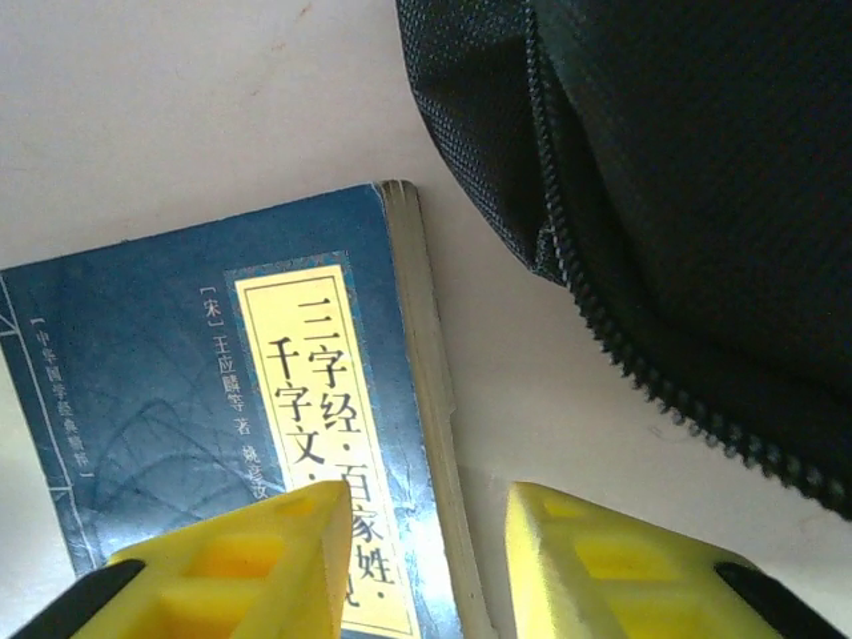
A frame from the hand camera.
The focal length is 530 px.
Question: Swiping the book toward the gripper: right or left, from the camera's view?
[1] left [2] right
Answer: 2

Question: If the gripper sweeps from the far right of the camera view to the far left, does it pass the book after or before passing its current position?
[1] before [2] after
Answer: 2

